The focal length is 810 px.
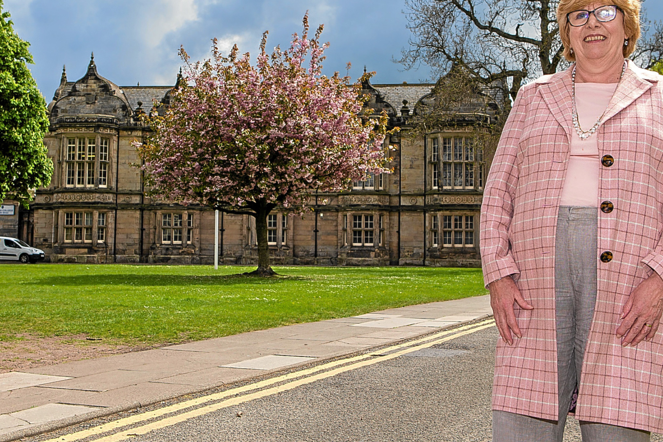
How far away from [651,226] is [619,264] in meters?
0.20

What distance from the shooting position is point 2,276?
94.2 ft

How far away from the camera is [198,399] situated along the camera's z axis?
712cm

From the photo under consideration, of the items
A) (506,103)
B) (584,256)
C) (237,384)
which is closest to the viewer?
(584,256)

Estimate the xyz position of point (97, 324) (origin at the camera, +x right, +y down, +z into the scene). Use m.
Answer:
(-3.70, 1.63, 12.88)

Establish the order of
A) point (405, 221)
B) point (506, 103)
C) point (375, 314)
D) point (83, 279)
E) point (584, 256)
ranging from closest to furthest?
point (584, 256) < point (375, 314) < point (83, 279) < point (506, 103) < point (405, 221)

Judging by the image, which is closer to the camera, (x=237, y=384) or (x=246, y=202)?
(x=237, y=384)

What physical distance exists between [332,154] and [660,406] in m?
25.6

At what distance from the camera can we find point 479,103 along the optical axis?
2053 inches

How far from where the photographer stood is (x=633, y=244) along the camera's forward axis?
2.79m

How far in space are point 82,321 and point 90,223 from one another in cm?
4292

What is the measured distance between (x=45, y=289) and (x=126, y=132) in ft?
115

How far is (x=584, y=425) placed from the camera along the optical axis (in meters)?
2.93

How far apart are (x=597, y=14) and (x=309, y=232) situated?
2031 inches

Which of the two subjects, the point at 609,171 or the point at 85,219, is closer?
the point at 609,171

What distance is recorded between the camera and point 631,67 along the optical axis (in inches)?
124

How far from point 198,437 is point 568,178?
12.4 feet

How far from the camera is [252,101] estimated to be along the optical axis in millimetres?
27215

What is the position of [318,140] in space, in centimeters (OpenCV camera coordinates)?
(-44, -278, 2785)

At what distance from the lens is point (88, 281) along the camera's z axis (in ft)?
84.9

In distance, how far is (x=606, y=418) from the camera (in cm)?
278

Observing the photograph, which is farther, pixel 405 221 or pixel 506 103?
pixel 405 221

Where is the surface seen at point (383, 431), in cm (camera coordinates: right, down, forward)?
(38, 155, 613)
